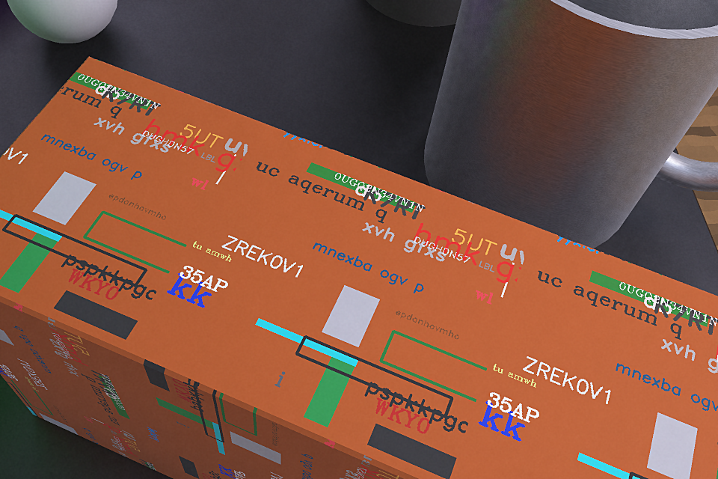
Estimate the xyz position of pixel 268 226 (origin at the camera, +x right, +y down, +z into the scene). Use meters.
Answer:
(-0.018, -0.003, 0.154)

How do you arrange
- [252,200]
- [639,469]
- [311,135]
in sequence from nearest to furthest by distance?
[639,469], [252,200], [311,135]

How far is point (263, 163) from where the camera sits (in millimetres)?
163

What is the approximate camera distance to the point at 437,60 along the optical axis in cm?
30.8

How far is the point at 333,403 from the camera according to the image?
13.6cm

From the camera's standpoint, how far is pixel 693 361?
14.7 centimetres

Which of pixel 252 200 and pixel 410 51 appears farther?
pixel 410 51

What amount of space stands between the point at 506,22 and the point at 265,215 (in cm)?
8.6

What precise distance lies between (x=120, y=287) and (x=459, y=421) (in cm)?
6.8

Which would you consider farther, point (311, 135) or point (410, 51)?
point (410, 51)

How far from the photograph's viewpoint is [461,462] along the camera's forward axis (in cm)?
13.2

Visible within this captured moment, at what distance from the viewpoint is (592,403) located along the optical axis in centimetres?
14.0

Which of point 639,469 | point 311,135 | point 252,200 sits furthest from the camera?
point 311,135

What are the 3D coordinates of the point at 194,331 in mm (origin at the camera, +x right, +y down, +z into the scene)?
(-30, 17, 141)

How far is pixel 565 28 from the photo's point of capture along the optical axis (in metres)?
0.183

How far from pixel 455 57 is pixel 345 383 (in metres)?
0.126

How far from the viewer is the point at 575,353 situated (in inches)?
5.72

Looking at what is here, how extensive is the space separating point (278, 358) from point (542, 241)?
0.060m

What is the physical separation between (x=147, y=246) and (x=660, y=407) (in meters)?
0.102

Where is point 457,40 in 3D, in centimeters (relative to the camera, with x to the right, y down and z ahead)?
(2.9, -5.9, 22.7)

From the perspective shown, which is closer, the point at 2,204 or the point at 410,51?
the point at 2,204

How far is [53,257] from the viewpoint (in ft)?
0.480
